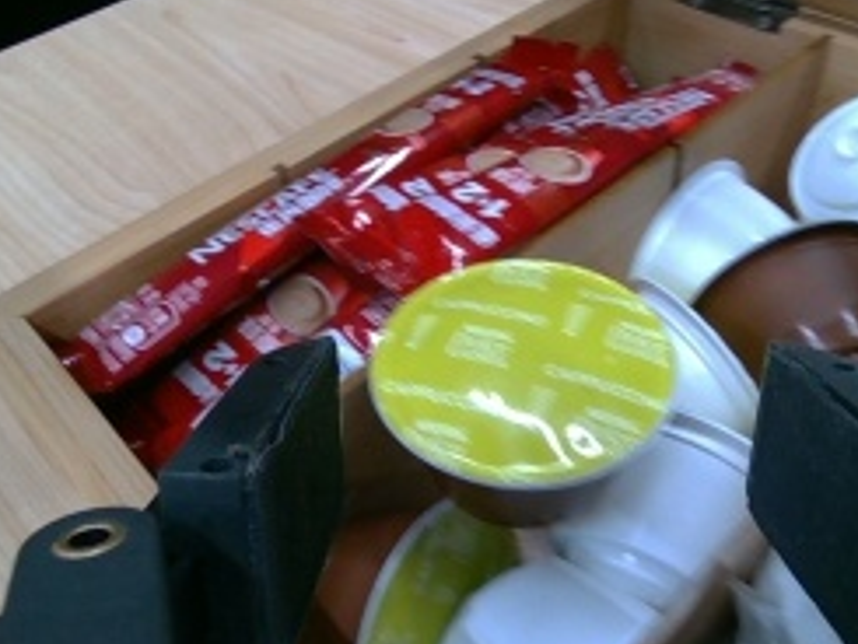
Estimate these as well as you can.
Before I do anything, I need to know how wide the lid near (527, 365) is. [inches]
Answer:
2.0 inches
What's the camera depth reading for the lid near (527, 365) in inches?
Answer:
5.1 inches
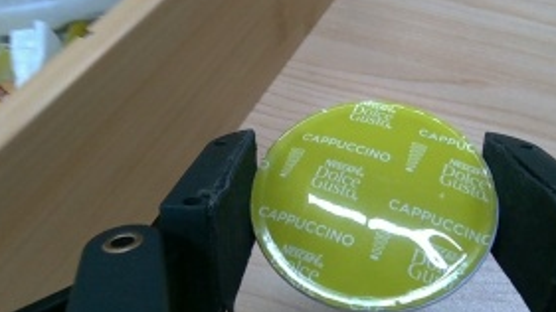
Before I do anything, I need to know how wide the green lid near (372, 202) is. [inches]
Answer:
1.9 inches
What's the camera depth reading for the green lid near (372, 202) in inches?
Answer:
3.2 inches
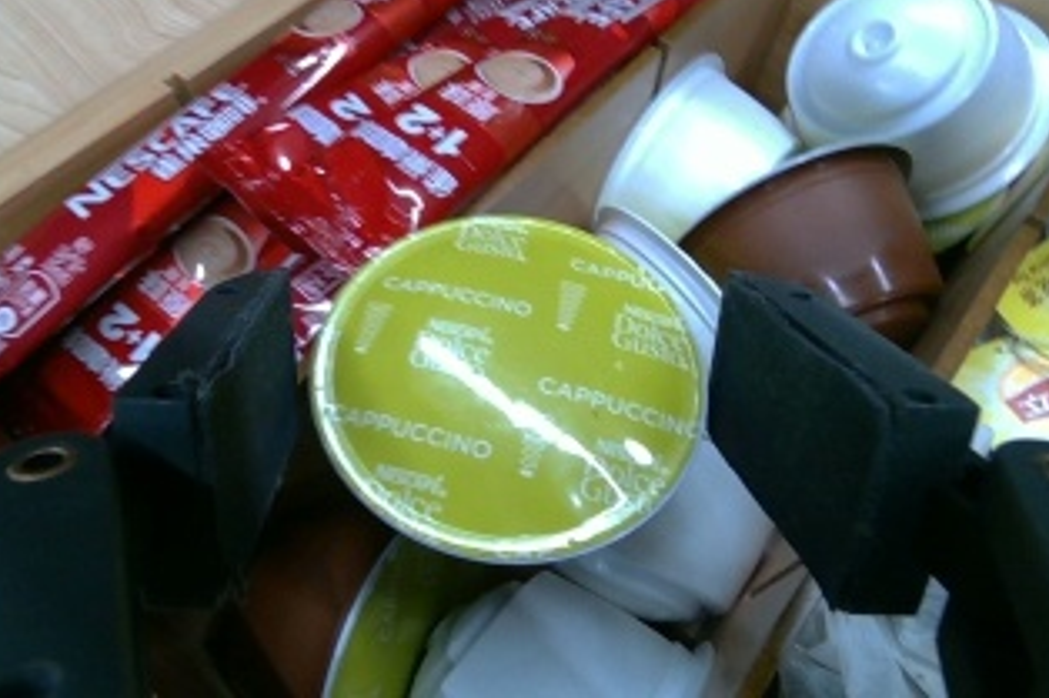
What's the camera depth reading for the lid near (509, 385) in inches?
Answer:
3.3 inches
